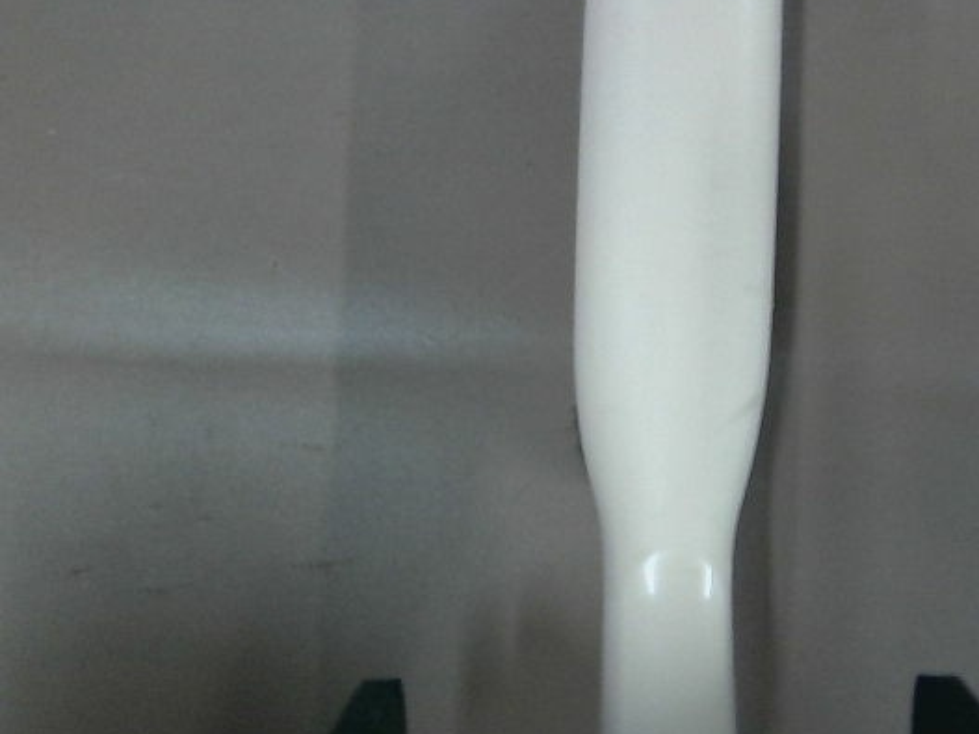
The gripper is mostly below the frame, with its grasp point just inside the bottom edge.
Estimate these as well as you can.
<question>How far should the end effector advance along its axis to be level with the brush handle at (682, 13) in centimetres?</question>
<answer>About 1.8 centimetres along the axis.</answer>
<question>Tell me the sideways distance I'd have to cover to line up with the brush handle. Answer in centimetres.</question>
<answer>Something like 0.3 centimetres right.</answer>
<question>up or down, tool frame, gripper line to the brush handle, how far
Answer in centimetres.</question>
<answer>Jog 12.8 centimetres up.</answer>
